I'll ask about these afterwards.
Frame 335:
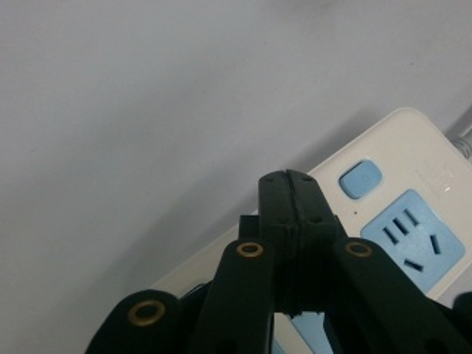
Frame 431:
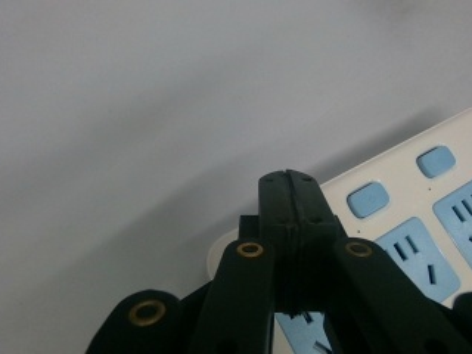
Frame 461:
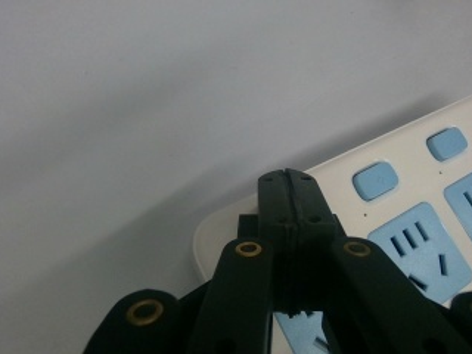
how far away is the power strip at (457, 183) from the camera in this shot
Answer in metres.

0.128

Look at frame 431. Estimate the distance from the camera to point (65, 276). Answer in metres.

0.143

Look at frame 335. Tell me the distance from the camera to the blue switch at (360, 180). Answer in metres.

0.132

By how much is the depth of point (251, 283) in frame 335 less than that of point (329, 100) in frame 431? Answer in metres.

0.123

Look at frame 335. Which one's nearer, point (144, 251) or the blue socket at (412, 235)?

blue socket at (412, 235)

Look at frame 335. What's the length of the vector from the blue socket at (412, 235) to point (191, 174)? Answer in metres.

0.103

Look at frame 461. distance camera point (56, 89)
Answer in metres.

0.144

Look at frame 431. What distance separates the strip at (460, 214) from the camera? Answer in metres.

0.138

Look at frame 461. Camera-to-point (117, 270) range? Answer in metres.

0.126

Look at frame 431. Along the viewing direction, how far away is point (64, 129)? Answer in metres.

0.164

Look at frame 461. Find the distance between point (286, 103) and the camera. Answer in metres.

0.161

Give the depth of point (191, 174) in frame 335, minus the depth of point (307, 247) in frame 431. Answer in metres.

0.080

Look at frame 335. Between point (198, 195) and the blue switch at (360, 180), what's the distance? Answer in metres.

0.075

